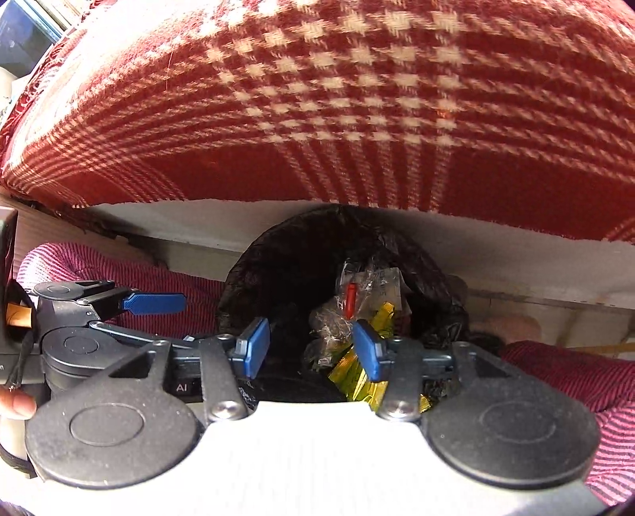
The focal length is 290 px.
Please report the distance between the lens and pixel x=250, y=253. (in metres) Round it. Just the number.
0.38

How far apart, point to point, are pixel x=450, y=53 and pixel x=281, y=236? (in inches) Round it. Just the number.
12

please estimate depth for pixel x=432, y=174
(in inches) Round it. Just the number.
5

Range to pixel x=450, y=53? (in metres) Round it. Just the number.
0.07

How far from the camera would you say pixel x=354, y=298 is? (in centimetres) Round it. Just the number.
37

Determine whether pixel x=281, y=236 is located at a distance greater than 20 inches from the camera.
nope

